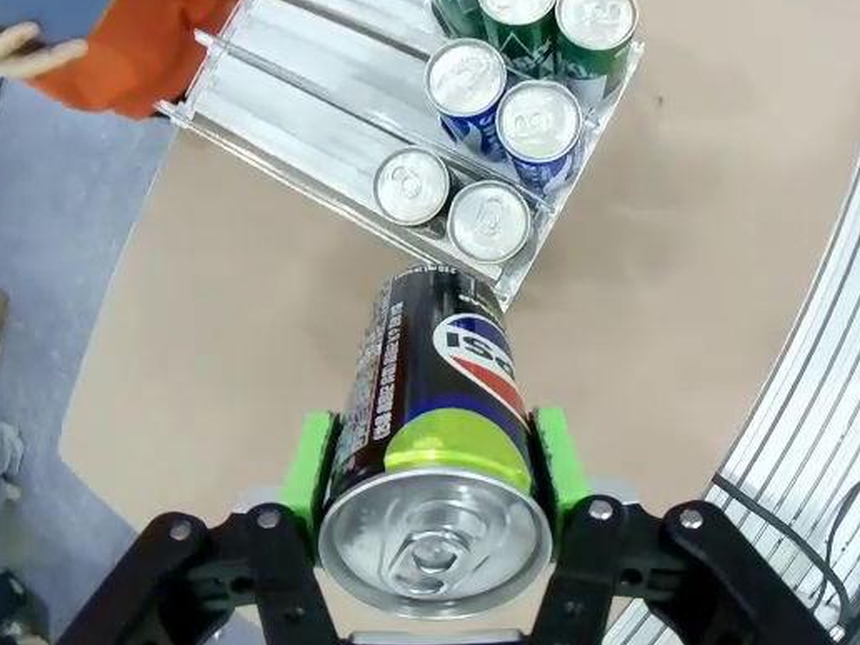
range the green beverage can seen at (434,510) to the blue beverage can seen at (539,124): 28 cm
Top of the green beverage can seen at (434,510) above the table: 39 cm
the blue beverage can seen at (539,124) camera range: 35 cm
